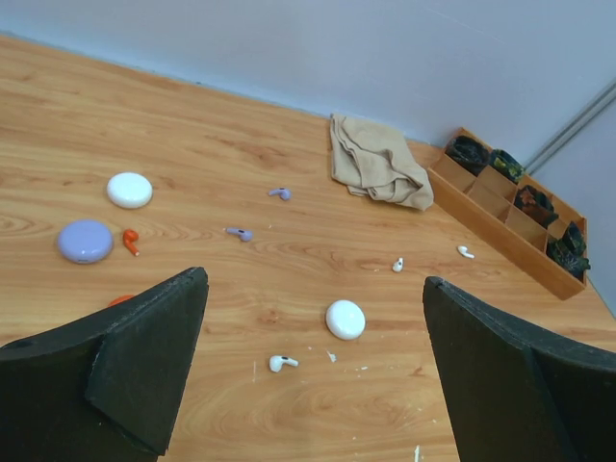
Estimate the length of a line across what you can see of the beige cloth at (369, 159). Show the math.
True size ≈ 17.4 cm
Endpoints: (333, 151), (427, 172)
Size in pixels = √((427 − 333)² + (172 − 151)²) = 96 px
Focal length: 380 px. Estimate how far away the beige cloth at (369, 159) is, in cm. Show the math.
Distance = focal length × true size ÷ size in pixels = 380 × 17.4 ÷ 96 = 68.9 cm
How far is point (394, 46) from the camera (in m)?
0.684
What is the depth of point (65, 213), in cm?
41.3
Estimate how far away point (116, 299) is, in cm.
37.3
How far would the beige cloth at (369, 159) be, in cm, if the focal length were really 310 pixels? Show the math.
Distance = focal length × true size ÷ size in pixels = 310 × 17.4 ÷ 96 = 56.2 cm
